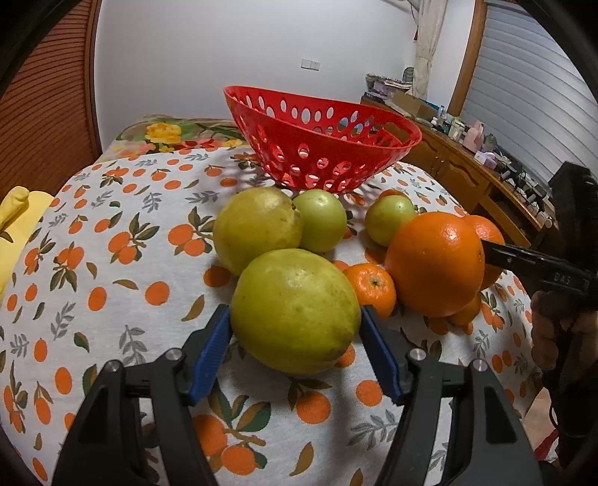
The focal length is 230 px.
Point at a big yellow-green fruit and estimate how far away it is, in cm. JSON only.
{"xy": [295, 316], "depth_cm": 9.0}
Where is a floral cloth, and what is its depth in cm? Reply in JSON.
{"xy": [119, 270], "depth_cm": 14.7}
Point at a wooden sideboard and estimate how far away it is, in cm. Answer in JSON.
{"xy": [476, 186], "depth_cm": 97.8}
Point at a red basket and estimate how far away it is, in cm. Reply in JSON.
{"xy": [310, 142], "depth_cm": 17.2}
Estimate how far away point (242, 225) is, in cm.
12.9
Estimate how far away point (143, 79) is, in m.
1.211
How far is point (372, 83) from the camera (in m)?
1.716
